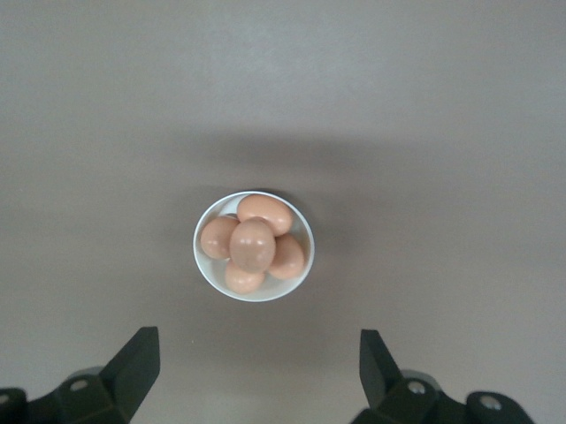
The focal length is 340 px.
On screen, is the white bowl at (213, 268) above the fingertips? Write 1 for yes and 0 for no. 1.
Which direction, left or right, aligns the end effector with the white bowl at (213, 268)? Left.
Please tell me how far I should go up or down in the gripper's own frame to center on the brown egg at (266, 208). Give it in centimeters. Up 4.6 cm.
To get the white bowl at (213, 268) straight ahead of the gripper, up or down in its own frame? Down.
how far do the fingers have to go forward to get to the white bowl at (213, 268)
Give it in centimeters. 19.1 cm.
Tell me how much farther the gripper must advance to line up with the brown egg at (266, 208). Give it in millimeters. 170 mm.
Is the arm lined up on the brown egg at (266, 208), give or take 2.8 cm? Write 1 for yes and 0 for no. 0
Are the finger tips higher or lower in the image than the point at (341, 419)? Higher.
